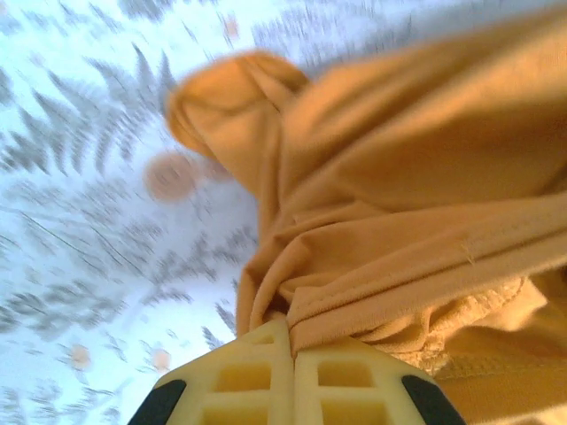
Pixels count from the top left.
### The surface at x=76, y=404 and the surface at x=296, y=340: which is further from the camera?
The surface at x=76, y=404

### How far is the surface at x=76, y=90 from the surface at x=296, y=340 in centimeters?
29.3 cm

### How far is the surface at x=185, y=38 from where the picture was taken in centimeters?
28.1 cm

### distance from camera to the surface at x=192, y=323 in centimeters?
23.8 cm

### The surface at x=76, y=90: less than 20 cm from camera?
No

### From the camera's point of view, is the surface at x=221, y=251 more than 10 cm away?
Yes

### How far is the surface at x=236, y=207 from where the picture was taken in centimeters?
25.2 cm

